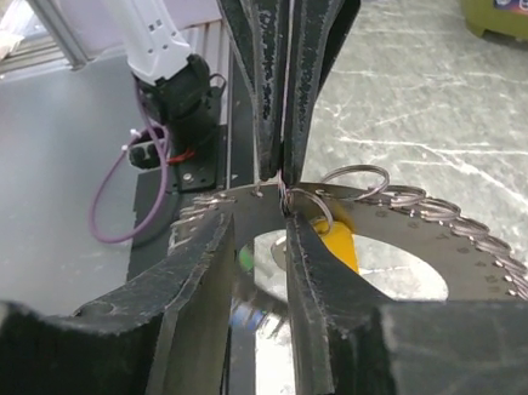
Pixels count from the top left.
Q: How far do I need to slide sideways to line up with the yellow key at <338, 240>? Measure in centimeters. Positive means right.
A: +2.7
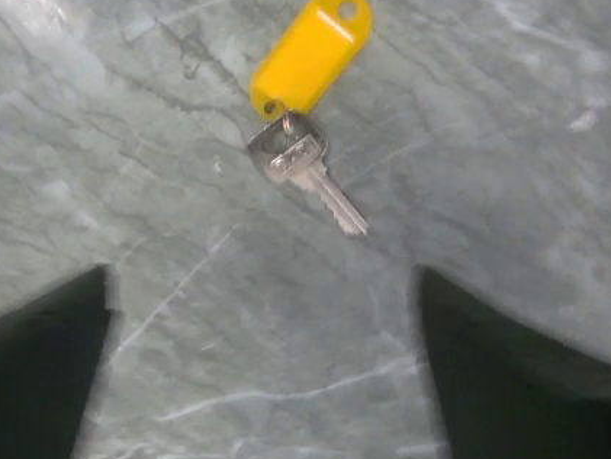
Q: How far do I need to slide sideways to line up with the yellow key at <331, 29>? Measure in centimeters. Count right as positive.
A: +2.0
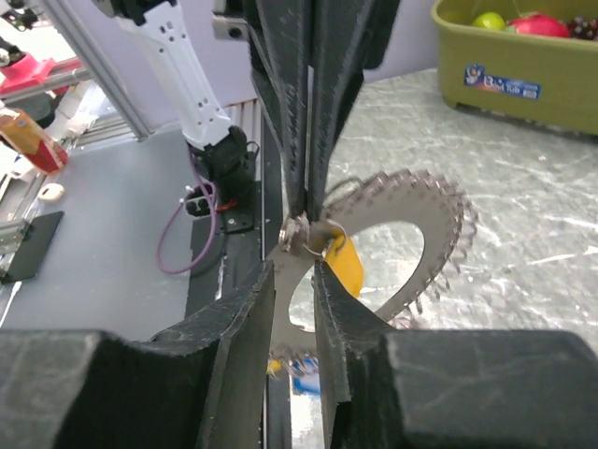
Q: How far do I need to slide sideways to line up with the yellow key at <341, 257>? Measure in centimeters. Count right as positive.
A: +2.2
